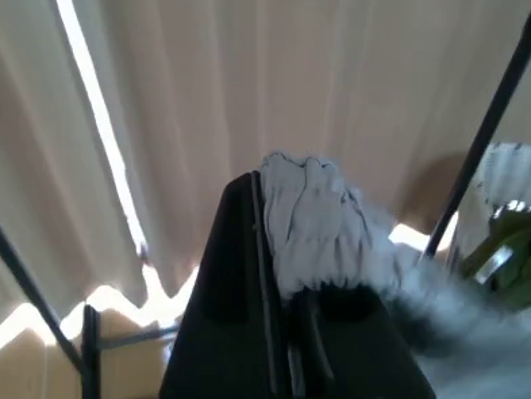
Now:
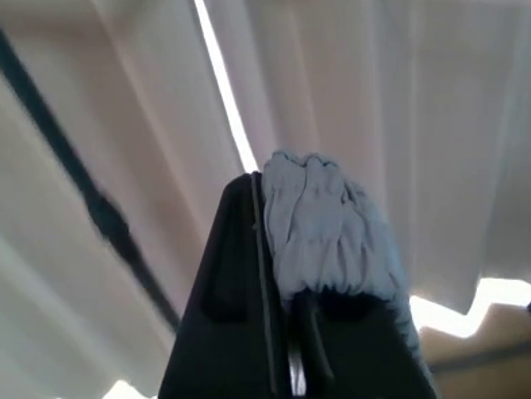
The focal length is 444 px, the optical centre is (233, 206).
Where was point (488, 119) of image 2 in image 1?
[323, 59]
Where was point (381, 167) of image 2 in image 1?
[223, 92]
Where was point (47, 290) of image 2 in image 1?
out of view
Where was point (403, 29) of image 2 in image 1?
out of view
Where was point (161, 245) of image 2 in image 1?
out of view
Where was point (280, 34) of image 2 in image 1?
out of view
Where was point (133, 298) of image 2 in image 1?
out of view
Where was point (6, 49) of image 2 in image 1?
out of view
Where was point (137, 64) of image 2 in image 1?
out of view
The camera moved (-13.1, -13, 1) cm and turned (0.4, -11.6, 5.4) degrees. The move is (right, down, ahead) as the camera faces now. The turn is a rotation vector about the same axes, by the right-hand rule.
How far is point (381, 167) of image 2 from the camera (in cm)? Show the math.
Same point in image 1: (223, 92)
Lens distortion: small
Without the rotation = (223, 92) rotated by (-0.4, 11.6, -5.4) degrees = (303, 91)
Parallax in x = 303 − 381 = -78 px
Pixels from centre = 303 − 233 = 70 px
Depth = (focal length × move right − pixels from centre × move ahead) / parallax = (444 × (-13.1) − 70 × 1) / (-78) = (-5816.4 − 70) / (-78) = -5886.4 / (-78) = 75.5 cm
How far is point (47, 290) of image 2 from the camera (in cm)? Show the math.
Same point in image 1: out of view, so can't triangulate
Estimated depth ≈ 85.0 cm
